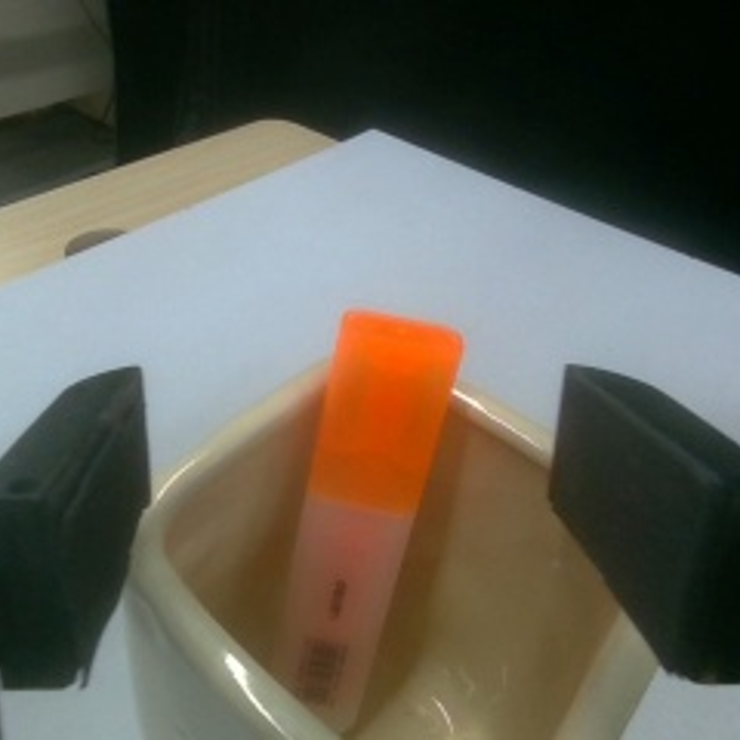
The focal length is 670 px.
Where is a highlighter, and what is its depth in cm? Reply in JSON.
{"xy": [399, 356], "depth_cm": 12.8}
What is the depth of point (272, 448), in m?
0.14
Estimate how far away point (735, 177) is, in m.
0.61
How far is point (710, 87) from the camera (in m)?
0.59
